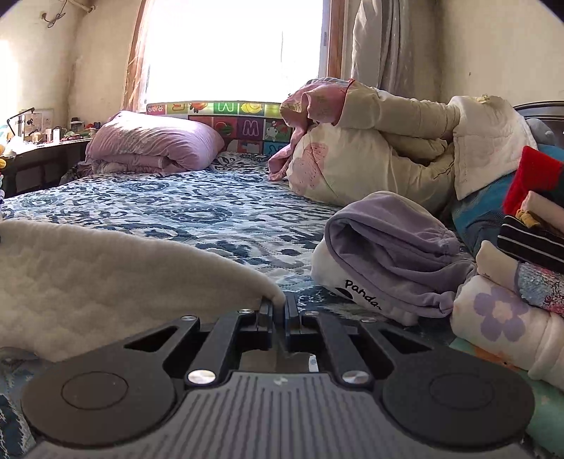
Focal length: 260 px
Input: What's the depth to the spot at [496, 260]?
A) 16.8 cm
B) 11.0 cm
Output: A
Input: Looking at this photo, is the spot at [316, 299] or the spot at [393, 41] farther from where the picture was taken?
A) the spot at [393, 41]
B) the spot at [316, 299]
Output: A
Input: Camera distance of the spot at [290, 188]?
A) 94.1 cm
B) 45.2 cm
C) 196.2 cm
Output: A
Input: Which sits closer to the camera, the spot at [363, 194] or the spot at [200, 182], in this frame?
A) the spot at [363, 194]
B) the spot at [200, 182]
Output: A
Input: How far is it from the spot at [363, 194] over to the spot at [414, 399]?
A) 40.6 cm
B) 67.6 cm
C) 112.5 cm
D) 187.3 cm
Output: B
